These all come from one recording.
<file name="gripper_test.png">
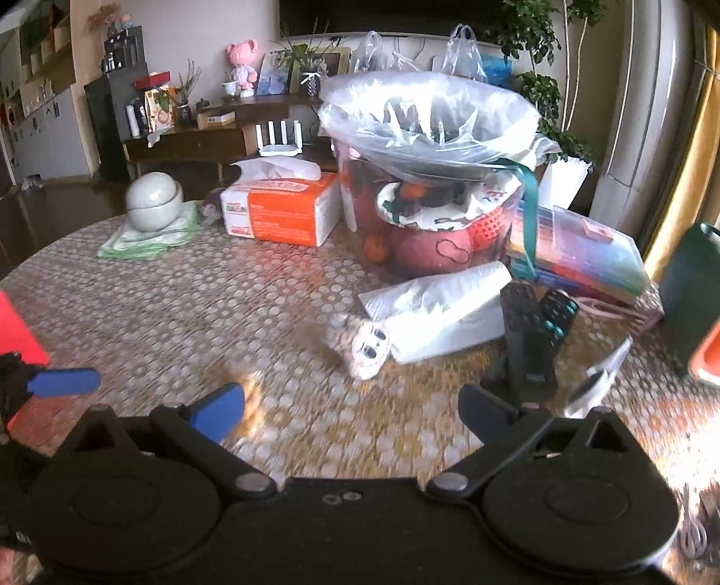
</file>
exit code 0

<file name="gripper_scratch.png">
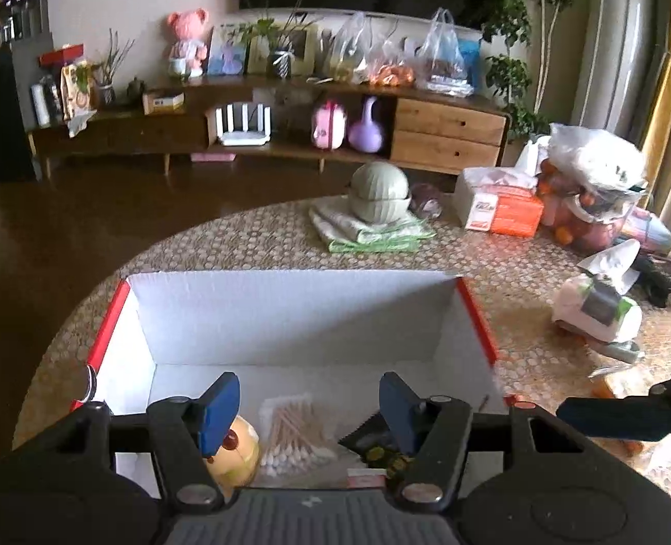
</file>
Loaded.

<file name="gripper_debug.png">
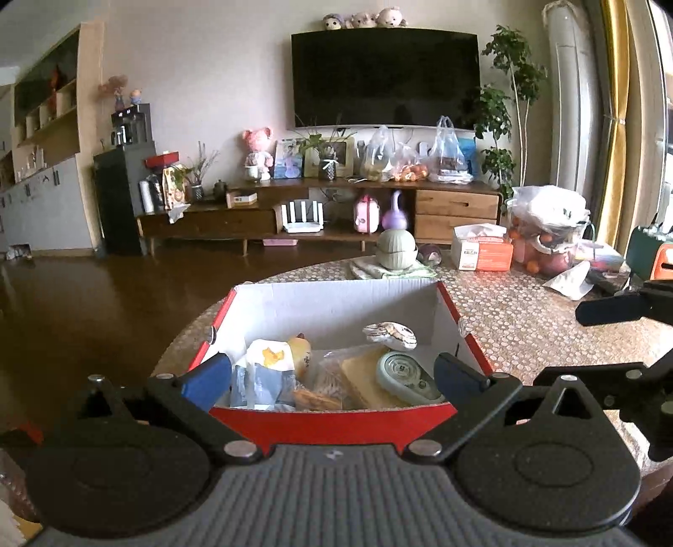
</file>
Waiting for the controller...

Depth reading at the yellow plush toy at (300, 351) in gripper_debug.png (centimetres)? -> The yellow plush toy at (300, 351) in gripper_debug.png has a depth from the camera of 38.9 centimeters.
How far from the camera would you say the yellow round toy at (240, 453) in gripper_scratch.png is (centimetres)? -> The yellow round toy at (240, 453) in gripper_scratch.png appears at a camera distance of 22.4 centimeters.
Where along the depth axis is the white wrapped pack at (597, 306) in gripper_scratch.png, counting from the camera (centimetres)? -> The distance from the camera to the white wrapped pack at (597, 306) in gripper_scratch.png is 38.1 centimeters.
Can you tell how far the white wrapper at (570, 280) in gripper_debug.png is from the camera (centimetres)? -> The range from the camera to the white wrapper at (570, 280) in gripper_debug.png is 57.2 centimeters.
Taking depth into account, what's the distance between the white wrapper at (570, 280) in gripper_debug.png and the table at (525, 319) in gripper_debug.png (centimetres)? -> The table at (525, 319) in gripper_debug.png lies at a distance from the white wrapper at (570, 280) in gripper_debug.png of about 21.9 centimeters.
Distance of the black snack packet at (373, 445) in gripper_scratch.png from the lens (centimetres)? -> The black snack packet at (373, 445) in gripper_scratch.png has a depth from the camera of 27.8 centimeters.
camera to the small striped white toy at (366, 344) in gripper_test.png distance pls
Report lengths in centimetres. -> From where the picture was taken, the small striped white toy at (366, 344) in gripper_test.png is about 26.1 centimeters away.
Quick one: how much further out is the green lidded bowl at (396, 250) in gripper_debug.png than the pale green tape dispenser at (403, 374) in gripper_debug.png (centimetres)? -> Behind the pale green tape dispenser at (403, 374) in gripper_debug.png, at a greater camera distance, sits the green lidded bowl at (396, 250) in gripper_debug.png, by 33.5 centimeters.
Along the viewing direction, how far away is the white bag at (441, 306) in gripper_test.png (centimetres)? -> Measured from the camera, the white bag at (441, 306) in gripper_test.png is 29.6 centimeters away.
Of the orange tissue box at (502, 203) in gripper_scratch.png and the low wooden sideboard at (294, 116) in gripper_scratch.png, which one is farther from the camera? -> When the low wooden sideboard at (294, 116) in gripper_scratch.png and the orange tissue box at (502, 203) in gripper_scratch.png are compared by camera distance, the farther is the low wooden sideboard.
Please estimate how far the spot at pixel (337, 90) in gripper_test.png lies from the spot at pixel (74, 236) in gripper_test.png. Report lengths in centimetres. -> The direct distance between the spot at pixel (337, 90) in gripper_test.png and the spot at pixel (74, 236) in gripper_test.png works out to 58.0 centimeters.
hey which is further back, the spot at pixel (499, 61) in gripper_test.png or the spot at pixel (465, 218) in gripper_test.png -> Given the spot at pixel (499, 61) in gripper_test.png and the spot at pixel (465, 218) in gripper_test.png, the farther one from the lens is the spot at pixel (499, 61) in gripper_test.png.
